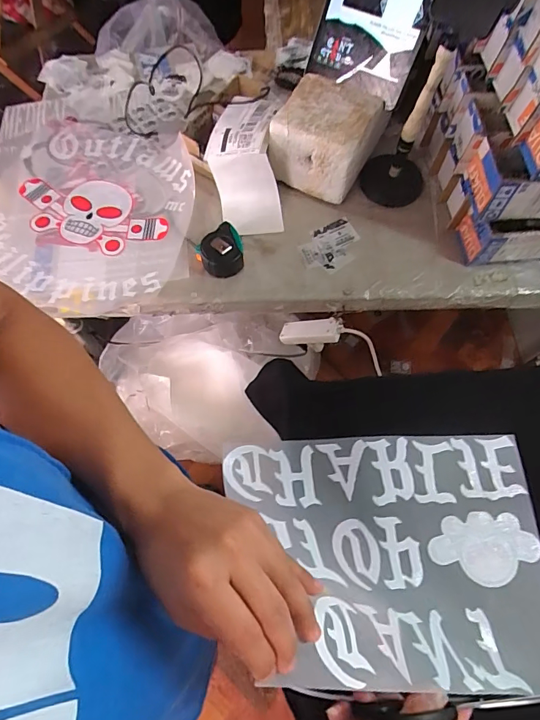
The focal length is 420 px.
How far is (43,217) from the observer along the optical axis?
0.71 metres

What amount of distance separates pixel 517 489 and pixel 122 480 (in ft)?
1.24

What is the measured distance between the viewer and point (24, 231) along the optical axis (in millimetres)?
703

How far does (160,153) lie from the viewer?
2.563 ft

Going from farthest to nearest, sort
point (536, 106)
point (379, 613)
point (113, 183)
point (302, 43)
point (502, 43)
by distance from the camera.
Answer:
1. point (302, 43)
2. point (113, 183)
3. point (502, 43)
4. point (536, 106)
5. point (379, 613)

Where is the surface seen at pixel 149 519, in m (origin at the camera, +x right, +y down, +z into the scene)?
(-0.082, 0.109, 0.284)

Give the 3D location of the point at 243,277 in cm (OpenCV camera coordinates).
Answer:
(-4.2, -13.4, 66.9)

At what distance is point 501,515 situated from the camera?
1.344ft

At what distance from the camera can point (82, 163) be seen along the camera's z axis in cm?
76.8

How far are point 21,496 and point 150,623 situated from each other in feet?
0.47

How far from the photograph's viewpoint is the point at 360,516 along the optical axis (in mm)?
408

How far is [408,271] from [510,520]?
39.5 cm

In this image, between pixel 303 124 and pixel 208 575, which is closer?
pixel 208 575

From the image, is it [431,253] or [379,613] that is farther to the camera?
[431,253]

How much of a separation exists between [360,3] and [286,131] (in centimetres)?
23.7

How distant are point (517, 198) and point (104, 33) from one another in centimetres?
118.0

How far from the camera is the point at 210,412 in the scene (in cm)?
103.2

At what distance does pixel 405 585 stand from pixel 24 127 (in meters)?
0.99

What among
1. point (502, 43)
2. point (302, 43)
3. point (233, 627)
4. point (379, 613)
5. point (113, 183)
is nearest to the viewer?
point (233, 627)

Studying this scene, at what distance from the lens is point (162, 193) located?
0.73 meters

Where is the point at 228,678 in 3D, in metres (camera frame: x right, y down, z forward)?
(-0.106, 0.815, 1.063)

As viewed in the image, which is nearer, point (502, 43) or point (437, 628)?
point (437, 628)

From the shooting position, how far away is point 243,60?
2.771 feet
